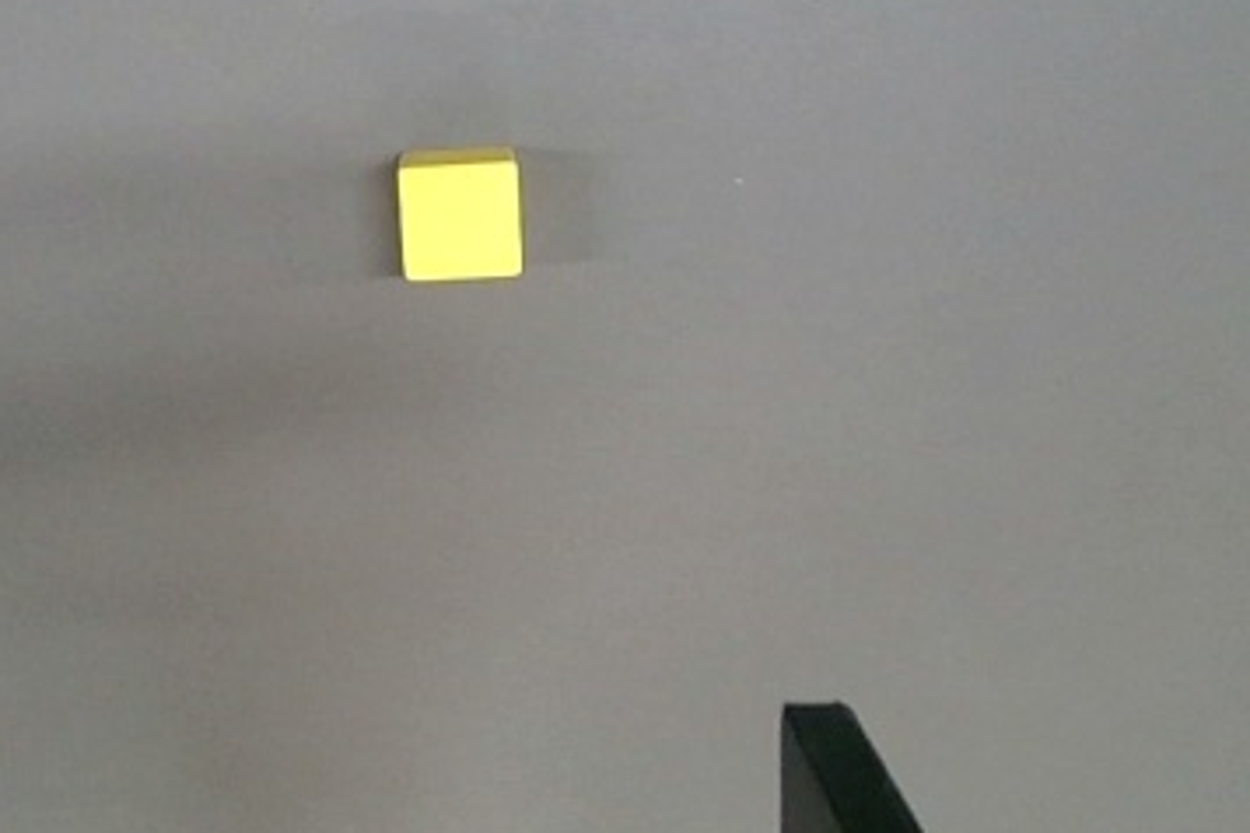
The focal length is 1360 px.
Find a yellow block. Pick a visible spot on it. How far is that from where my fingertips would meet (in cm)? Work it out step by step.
Where the fingertips would meet: at (385, 733), depth ≈ 16.4 cm
Yellow block: at (453, 197), depth ≈ 56.3 cm
Forward = object depth - fingertip depth = 56.3 - 16.4 = 39.9 cm
Right of the fingertips ≈ 0.2 cm
Down from the fingertips ≈ -7.7 cm
Straight-line distance = sqrt(forward^2 + right^2 + down^2) = sqrt(39.9^2 + 0.2^2 + (-7.7)^2) = 40.6 cm
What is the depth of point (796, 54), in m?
0.603
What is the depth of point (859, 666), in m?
0.666
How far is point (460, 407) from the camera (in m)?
0.635
